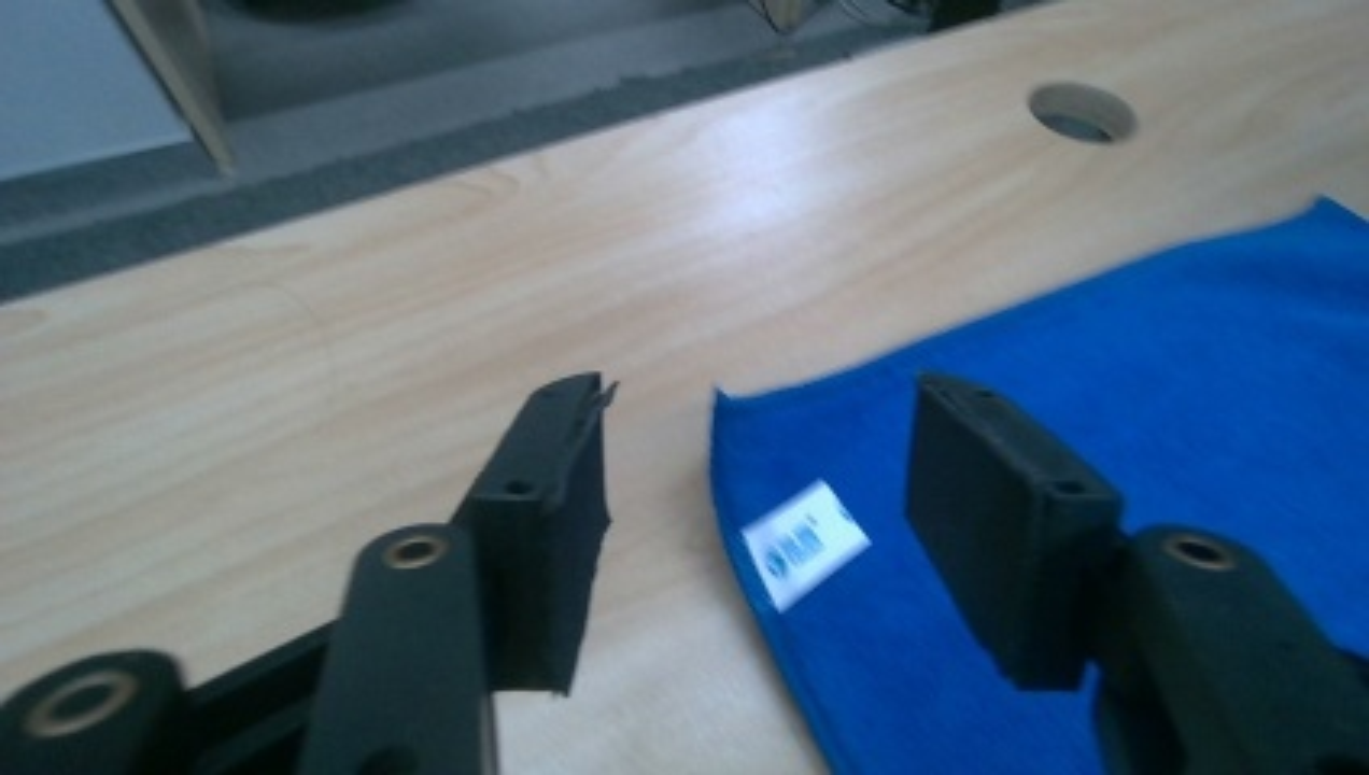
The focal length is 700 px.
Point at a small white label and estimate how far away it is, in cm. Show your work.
Location: (802, 540)
Endpoints: (774, 511), (825, 577)
Size in the image = √((825 − 774)² + (577 − 511)²) = 83 px
True size ≈ 2.2 cm
Depth = focal length × true size / size in the image = 700 × 2.2 / 83 = 18.6 cm
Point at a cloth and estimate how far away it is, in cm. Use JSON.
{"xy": [1131, 421], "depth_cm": 21.9}
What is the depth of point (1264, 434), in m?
0.216
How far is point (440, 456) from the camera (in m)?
0.208
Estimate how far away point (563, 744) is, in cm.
16.4
